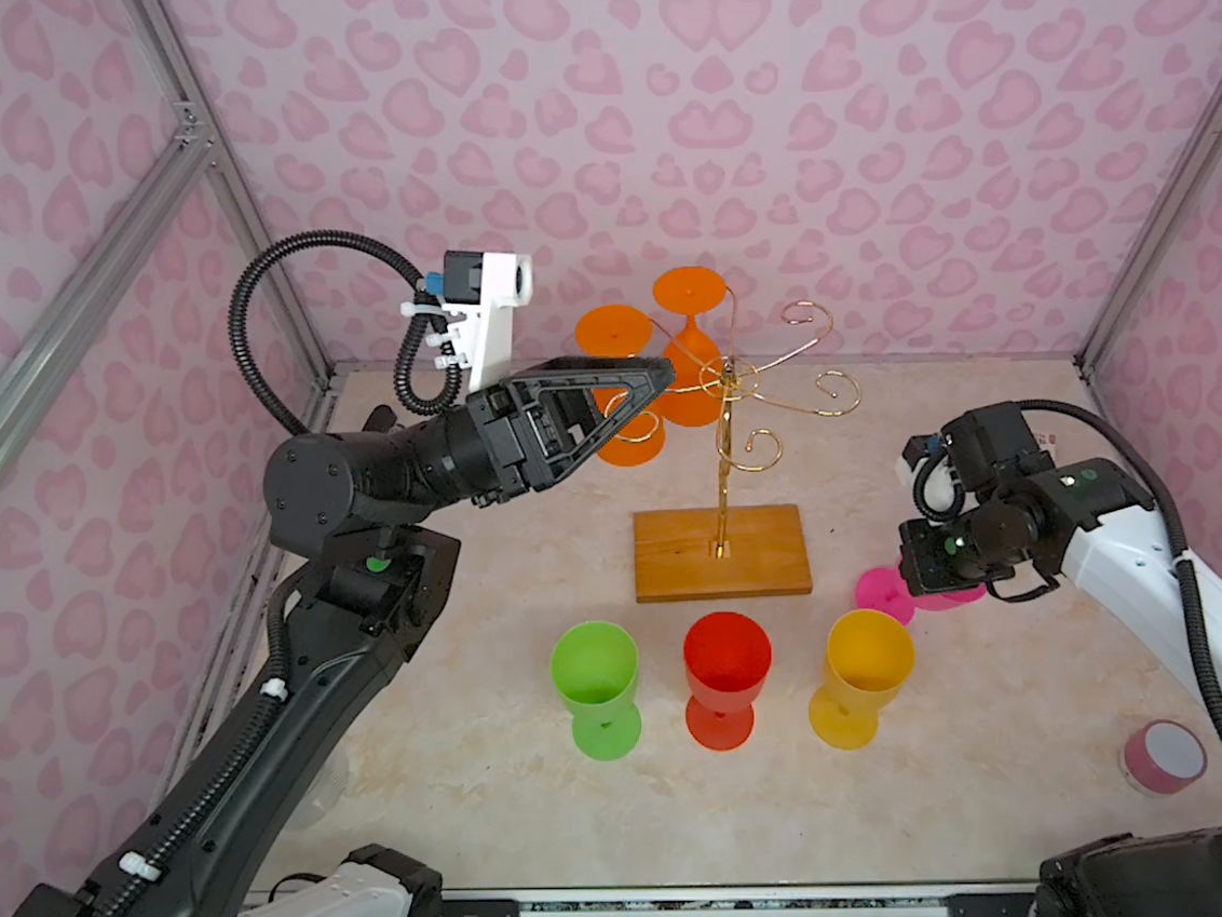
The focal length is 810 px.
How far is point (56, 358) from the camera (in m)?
0.70
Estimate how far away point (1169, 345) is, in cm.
109.5
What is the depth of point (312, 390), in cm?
125.9
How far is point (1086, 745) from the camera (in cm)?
86.6
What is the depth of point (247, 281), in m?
0.49
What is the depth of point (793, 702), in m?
0.90
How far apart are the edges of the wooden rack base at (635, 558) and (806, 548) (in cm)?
21.5
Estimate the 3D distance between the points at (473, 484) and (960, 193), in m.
0.83
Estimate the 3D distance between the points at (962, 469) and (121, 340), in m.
0.84
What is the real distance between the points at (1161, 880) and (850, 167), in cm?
80.4
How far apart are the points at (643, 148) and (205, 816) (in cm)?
83.2
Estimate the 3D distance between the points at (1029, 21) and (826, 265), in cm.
37.3
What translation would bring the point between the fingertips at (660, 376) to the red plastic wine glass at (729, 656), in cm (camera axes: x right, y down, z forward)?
6.5, 25.0, 30.0
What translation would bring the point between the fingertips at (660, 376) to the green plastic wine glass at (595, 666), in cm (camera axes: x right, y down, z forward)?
-6.7, 26.9, 32.9
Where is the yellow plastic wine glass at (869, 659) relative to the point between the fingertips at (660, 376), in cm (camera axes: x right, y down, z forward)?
20.8, 26.1, 32.6
